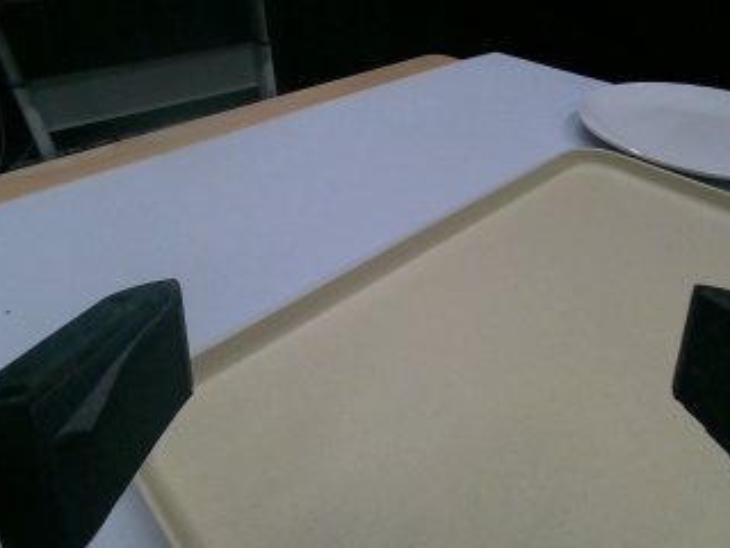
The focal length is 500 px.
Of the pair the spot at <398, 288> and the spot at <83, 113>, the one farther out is the spot at <83, 113>.
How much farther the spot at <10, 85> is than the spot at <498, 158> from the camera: 992 mm.
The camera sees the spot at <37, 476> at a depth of 56 mm.
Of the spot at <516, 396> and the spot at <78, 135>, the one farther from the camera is the spot at <78, 135>.
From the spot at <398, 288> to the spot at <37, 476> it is 227 mm.
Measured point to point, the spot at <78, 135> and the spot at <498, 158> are 1555 mm apart.
